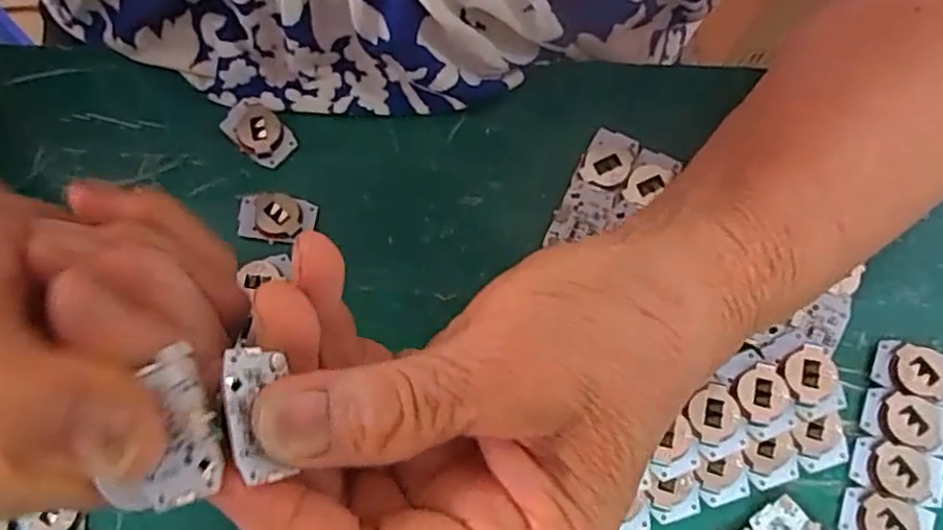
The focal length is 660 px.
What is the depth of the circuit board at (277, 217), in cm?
25.4
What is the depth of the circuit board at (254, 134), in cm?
26.0
